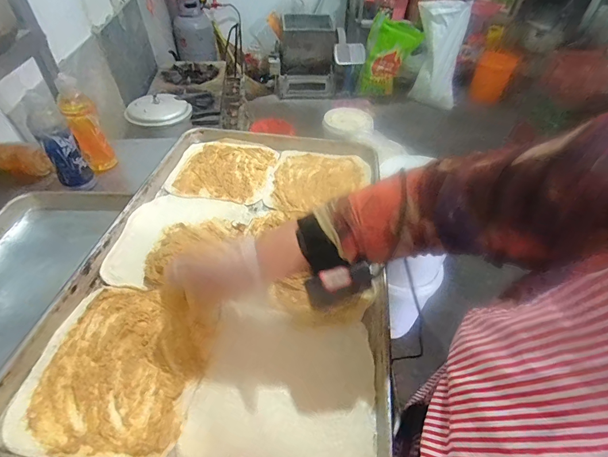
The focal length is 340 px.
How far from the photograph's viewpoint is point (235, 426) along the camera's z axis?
0.346 meters

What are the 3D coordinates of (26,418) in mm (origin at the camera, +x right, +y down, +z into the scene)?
(-275, 189, 349)

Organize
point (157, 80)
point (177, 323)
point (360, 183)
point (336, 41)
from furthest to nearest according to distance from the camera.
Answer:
point (336, 41), point (157, 80), point (360, 183), point (177, 323)

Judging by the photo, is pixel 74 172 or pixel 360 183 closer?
pixel 360 183

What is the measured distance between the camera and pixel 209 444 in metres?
0.333

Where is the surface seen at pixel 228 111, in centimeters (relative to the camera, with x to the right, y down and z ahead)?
(-48.6, -75.3, 221.1)

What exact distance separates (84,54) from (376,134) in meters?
1.372

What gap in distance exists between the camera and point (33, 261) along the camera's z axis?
21.48 inches

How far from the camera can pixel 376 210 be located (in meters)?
0.341

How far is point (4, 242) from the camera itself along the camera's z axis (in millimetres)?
555

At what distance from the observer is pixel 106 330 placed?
1.375ft

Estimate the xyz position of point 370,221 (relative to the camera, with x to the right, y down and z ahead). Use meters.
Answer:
(0.067, -0.007, 0.339)

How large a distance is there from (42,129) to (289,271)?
0.665 meters

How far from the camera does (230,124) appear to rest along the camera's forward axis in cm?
201.8

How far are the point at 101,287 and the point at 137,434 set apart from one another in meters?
0.203

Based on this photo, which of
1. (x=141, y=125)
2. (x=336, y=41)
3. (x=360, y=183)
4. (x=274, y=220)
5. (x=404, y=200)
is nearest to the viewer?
(x=404, y=200)

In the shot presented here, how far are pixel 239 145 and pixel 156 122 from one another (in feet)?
3.157

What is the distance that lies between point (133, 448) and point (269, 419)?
130mm

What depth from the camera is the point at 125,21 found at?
1.900 m

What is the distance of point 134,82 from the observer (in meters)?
1.853

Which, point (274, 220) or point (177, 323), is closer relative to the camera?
point (177, 323)

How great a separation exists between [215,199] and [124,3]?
1969 mm

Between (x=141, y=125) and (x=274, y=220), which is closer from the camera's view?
(x=274, y=220)
